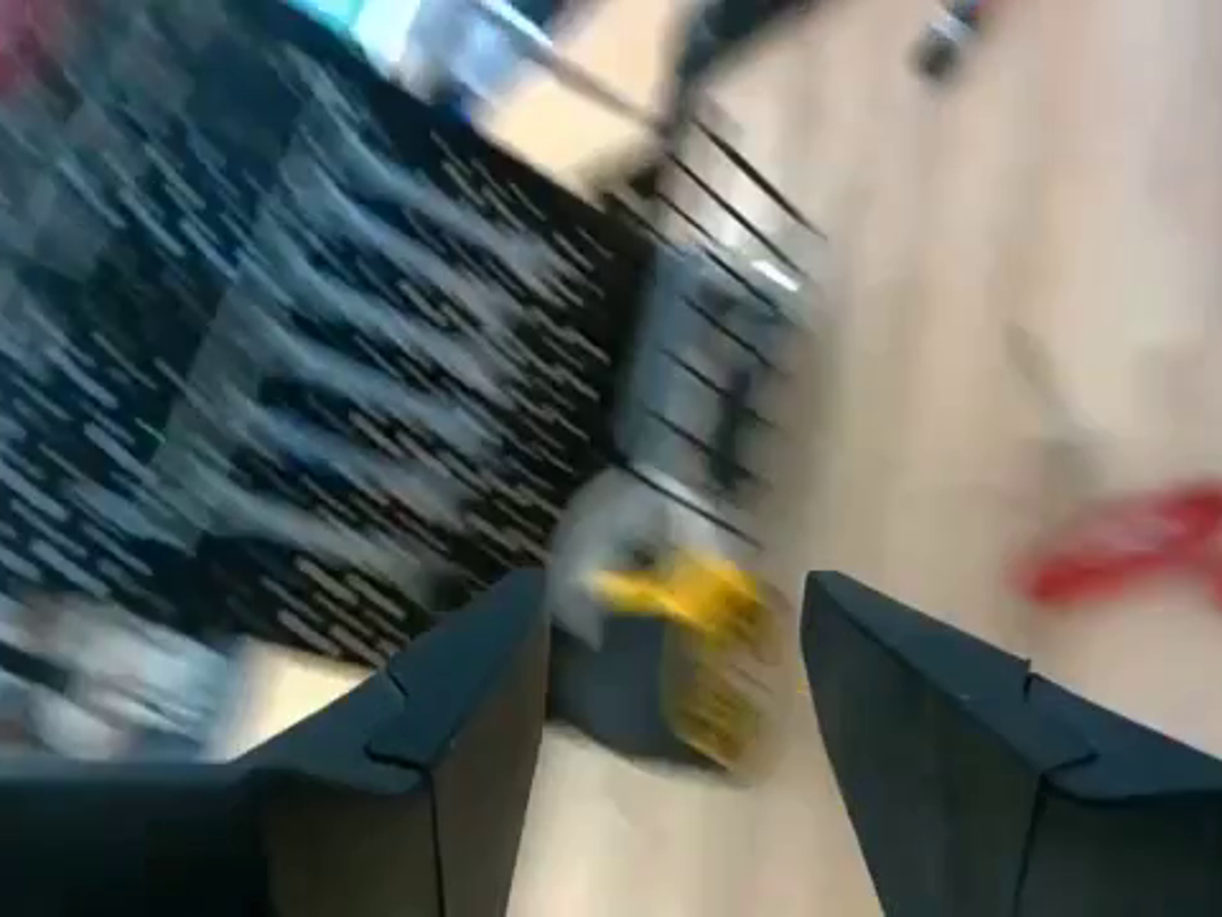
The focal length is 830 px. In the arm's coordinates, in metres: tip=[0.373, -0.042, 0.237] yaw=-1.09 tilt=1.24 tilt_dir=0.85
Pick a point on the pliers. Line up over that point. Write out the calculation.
Pliers: at (1197, 515)
Going straight down, the gripper lands: right of the image
Error right in the image ≈ 0.042 m (as if seen from straight overhead; perspective puts the point's pixel left of the landing spot)
Error up in the image ≈ 0.108 m
Image right, in the arm's axes = (cos(yaw), sin(yaw)) = (cos(-1.09), sin(-1.09)) = (0.462, -0.887)
Image up, in the arm's axes = (-sin(yaw), cos(yaw)) = (0.887, 0.462)
Move = error right × image right + error up × image up = 0.042 × (0.462, -0.887) + 0.108 × (0.887, 0.462) = (0.115, 0.013) m
New position = tip + move = (0.373, -0.042) + (0.115, 0.013) = (0.488, -0.029) m
Distance to move = √(0.115² + 0.013²) = 0.116 m
Lined up before the move (within 0.02 m)? 0.116 ≥ 0.02, so no
